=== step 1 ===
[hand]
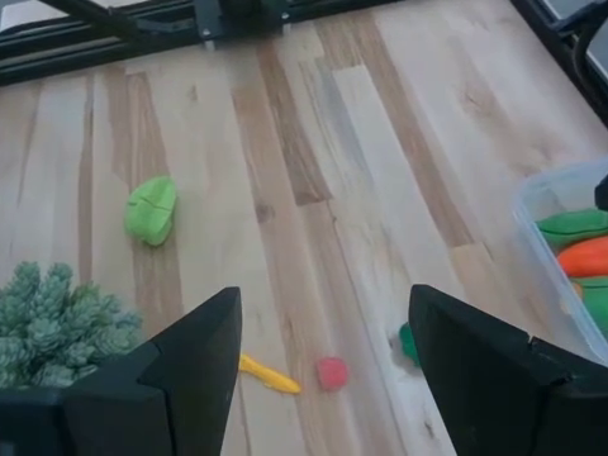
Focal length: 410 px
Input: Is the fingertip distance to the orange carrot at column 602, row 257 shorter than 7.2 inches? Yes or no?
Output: No
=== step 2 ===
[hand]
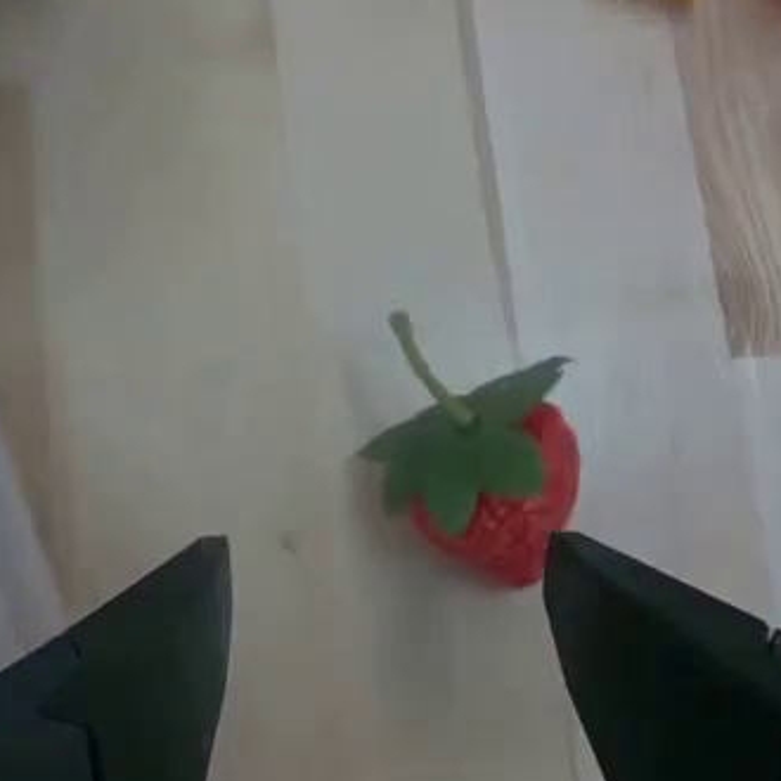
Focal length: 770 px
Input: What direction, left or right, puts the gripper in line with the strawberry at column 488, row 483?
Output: Right
